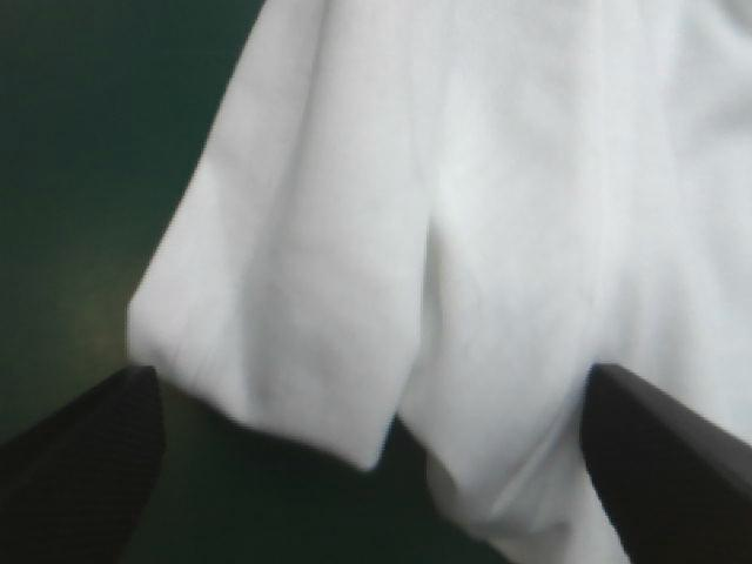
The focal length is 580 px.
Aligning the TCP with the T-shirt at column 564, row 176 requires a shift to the right.
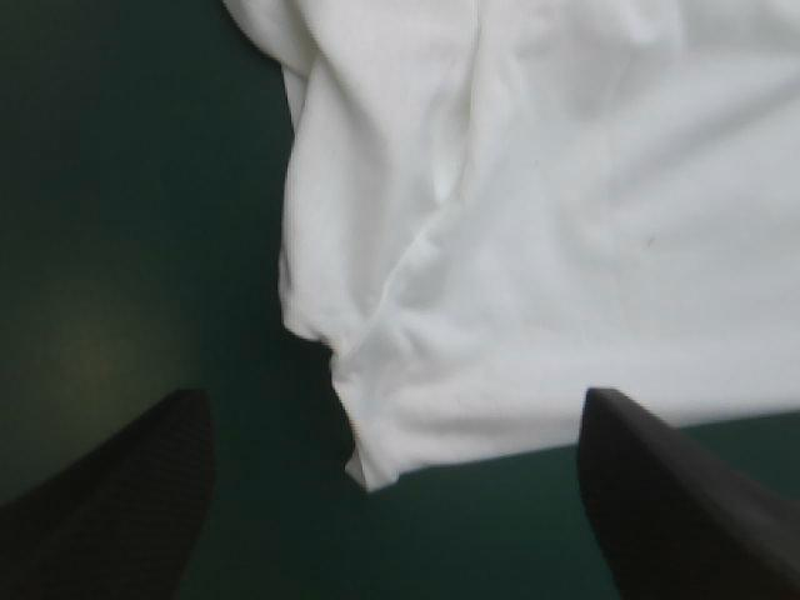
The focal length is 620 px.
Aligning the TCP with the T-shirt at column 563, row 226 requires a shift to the right.
